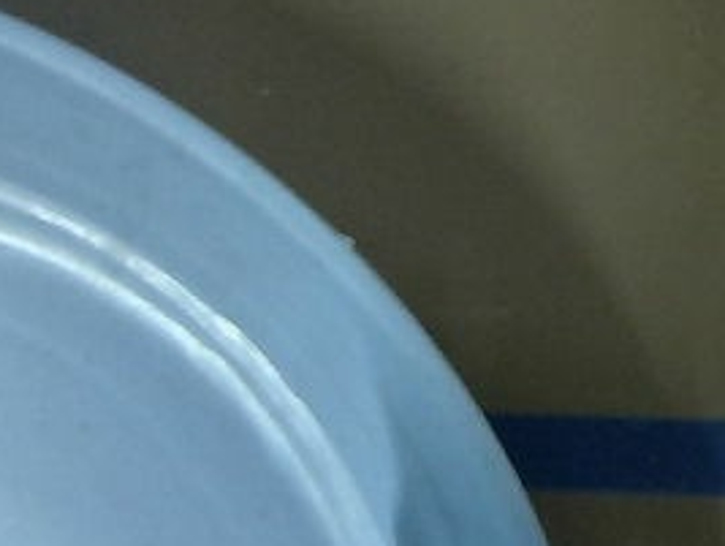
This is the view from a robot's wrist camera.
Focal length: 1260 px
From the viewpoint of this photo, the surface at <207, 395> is 15.5 cm away.
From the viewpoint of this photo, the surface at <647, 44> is 14.7 cm away.
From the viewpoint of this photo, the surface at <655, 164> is 15.0 cm away.
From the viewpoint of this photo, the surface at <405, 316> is 13.4 cm away.
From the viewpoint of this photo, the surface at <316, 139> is 15.5 cm away.
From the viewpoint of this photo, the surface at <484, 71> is 15.0 cm away.
